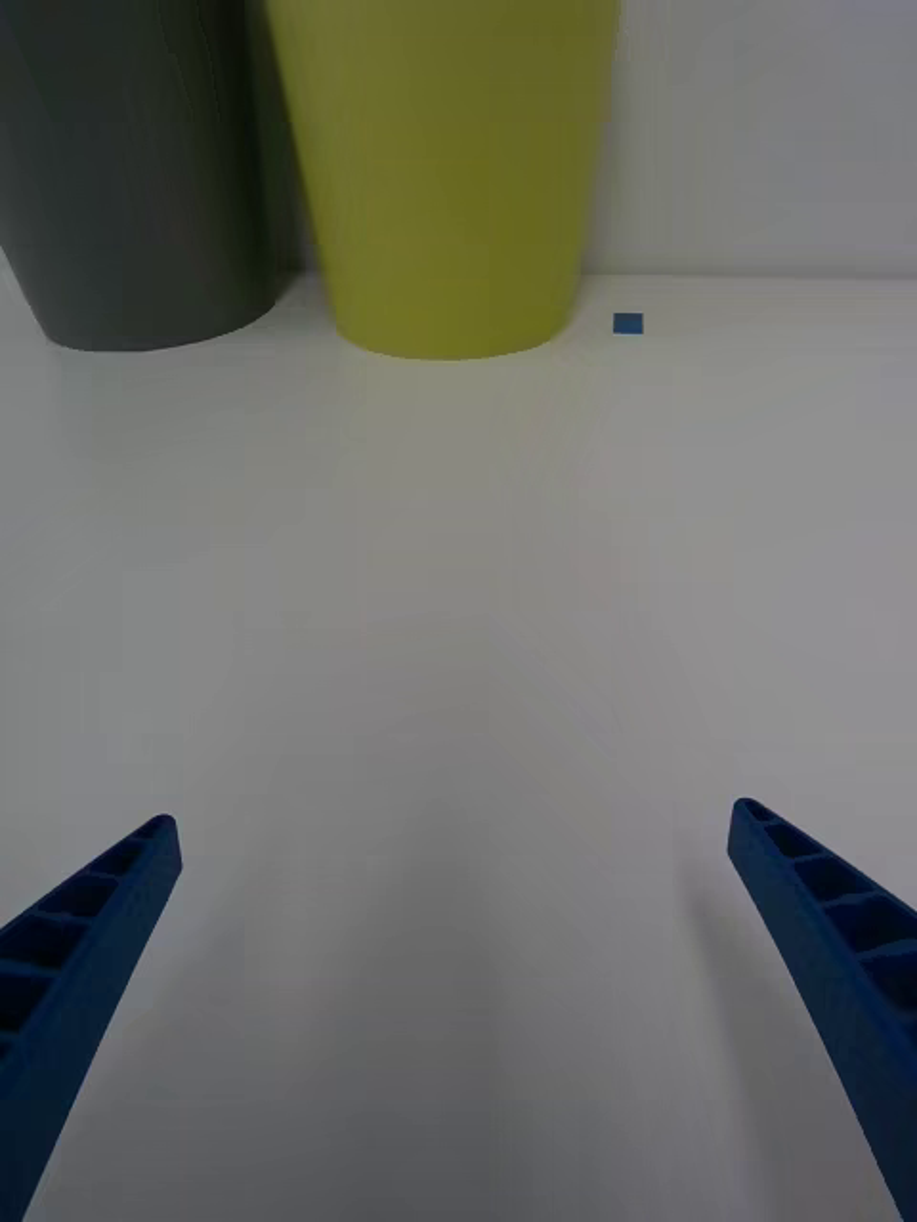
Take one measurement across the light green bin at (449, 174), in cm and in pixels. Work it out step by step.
Physical size ≈ 16.1 cm
Opposite edges: (304, 180), (593, 180)
Apparent size = 593 − 304 = 289 px
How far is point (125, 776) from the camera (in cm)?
21.1
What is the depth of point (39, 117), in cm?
37.6
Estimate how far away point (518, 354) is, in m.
0.45
